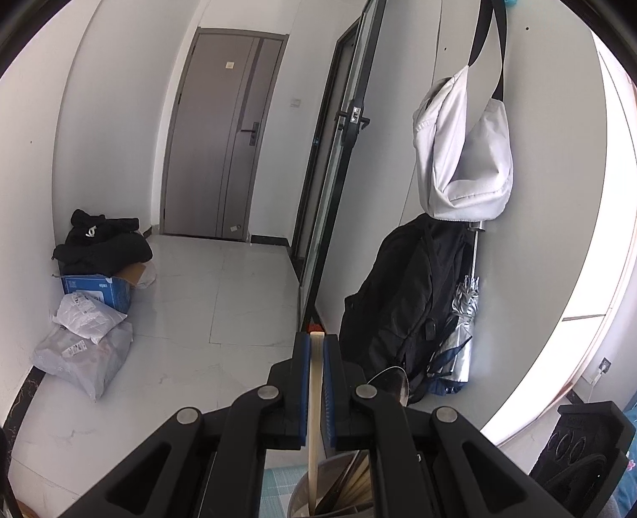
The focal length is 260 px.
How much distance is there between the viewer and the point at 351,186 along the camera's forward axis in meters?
1.057

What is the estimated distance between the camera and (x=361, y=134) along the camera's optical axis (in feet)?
3.260

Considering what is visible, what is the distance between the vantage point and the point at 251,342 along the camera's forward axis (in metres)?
1.100

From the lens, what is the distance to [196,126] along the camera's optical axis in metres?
1.842

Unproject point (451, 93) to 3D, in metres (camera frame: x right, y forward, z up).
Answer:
(0.224, 0.331, 0.284)

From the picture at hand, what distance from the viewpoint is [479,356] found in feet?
1.314

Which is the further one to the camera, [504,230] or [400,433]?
[504,230]

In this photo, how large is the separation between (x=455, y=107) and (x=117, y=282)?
1.257 meters

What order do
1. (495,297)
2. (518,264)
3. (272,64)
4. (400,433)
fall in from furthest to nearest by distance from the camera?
(272,64) → (495,297) → (518,264) → (400,433)

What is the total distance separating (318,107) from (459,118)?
79.08 inches

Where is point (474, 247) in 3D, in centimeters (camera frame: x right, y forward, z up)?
(29.4, 42.7, 2.7)

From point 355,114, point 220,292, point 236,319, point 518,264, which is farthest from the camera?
point 220,292

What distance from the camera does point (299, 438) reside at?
6.2 cm

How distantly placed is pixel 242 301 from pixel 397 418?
1431 mm

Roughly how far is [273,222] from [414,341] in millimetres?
2066

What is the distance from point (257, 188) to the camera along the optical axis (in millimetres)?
2202

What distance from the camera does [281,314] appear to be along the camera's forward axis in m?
1.381

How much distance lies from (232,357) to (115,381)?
50.6cm

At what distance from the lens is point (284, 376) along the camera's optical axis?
0.286ft

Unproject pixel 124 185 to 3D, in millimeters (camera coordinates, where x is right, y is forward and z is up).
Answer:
(-1284, 1333, 520)

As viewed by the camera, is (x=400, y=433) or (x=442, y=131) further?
(x=442, y=131)

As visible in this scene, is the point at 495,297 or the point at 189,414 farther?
the point at 495,297

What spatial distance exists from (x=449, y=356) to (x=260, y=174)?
211.7 cm
